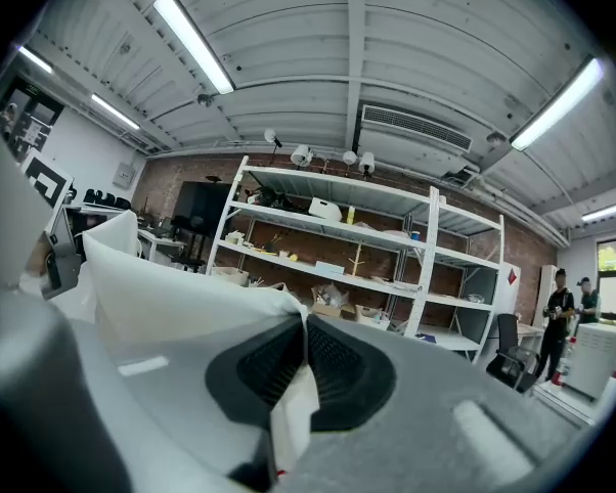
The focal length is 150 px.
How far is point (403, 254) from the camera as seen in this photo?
166.8 centimetres

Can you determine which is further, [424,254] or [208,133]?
[208,133]

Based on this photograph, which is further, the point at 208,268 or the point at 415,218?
the point at 415,218

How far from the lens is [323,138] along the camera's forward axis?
2023 millimetres

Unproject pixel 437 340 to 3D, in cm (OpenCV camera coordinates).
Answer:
(123.4, 91.0, 110.2)

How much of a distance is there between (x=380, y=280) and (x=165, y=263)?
335.5 cm

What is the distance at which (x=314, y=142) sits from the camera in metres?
2.152

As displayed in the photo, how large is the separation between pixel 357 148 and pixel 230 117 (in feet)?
6.614

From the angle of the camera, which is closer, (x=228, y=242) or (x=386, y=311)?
(x=228, y=242)

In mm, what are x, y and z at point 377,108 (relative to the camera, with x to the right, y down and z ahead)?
(686, -1344, 1123)

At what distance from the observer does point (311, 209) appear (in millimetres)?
1347

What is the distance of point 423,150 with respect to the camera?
4.327 ft

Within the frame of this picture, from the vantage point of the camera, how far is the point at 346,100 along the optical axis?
1.296 metres

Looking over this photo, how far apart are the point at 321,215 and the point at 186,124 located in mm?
3233

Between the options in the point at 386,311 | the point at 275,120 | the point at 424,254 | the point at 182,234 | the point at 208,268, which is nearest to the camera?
the point at 424,254

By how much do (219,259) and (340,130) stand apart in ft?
8.298

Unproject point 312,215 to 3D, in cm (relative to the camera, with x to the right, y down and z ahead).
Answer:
(4.1, -28.0, 136.1)

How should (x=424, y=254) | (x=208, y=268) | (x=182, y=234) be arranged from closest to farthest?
(x=424, y=254) → (x=208, y=268) → (x=182, y=234)

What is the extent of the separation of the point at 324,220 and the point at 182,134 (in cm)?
371.8

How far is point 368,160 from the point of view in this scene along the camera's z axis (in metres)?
1.311

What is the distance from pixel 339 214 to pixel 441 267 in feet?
5.121

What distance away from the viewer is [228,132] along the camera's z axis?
2.069 m

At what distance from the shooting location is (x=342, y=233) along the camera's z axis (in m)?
1.623
